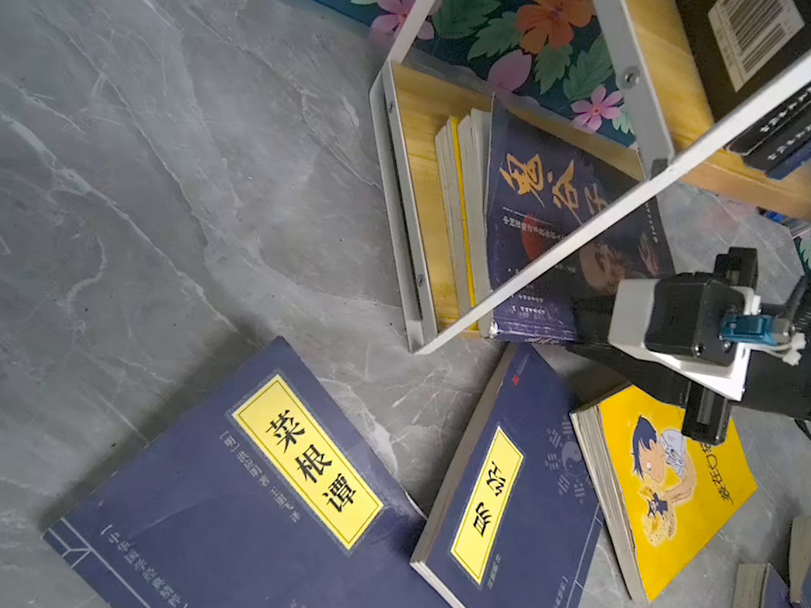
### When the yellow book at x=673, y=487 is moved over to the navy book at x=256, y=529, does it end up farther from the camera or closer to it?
closer

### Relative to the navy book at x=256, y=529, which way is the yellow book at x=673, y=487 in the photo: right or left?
right

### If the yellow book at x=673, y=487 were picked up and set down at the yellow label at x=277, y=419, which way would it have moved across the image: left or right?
left

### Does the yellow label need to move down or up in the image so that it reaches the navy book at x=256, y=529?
down

